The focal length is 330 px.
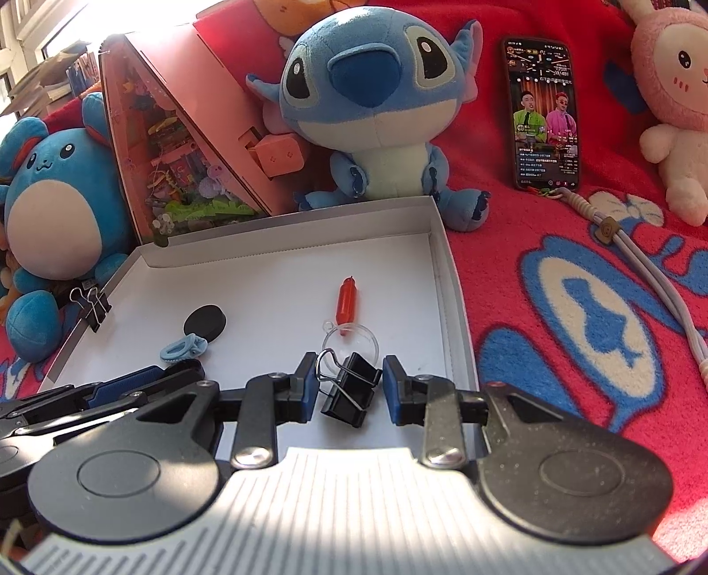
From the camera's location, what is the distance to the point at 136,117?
220mm

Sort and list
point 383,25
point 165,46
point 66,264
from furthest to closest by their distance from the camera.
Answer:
point 66,264 → point 165,46 → point 383,25

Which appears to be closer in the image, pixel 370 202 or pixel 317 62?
pixel 317 62

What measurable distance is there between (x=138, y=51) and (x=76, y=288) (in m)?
0.287

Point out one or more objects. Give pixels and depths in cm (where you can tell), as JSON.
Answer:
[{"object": "clear ring", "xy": [350, 343]}, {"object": "red blanket", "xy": [553, 274], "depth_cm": 19.4}, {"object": "black binder clip", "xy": [352, 387], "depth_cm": 15.2}, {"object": "phone", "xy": [547, 113], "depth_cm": 25.0}]

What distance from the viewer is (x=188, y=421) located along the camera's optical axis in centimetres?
6.4

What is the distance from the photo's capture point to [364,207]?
246 millimetres

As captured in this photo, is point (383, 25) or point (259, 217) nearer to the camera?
point (383, 25)

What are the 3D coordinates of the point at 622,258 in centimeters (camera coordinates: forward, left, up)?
(18.9, -20.9, 1.8)

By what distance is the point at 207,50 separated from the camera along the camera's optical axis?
241 millimetres

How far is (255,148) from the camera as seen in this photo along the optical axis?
0.259 m

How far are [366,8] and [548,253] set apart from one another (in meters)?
0.224

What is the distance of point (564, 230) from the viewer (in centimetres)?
22.7

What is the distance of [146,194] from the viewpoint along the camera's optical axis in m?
0.275

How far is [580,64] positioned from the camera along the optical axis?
222 millimetres

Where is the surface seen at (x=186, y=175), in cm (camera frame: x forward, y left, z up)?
(26.5, 15.1, 9.8)

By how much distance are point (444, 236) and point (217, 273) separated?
19.0 cm

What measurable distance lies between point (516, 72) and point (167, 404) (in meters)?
0.358
